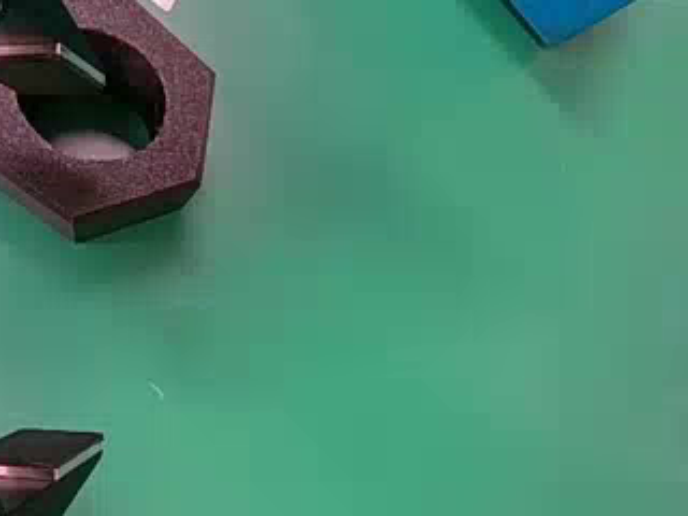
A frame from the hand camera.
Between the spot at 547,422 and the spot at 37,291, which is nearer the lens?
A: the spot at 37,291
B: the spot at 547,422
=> A
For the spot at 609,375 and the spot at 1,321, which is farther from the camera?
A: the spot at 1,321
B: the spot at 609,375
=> B
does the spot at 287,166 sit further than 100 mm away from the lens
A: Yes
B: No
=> A
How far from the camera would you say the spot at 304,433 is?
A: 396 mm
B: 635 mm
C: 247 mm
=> C
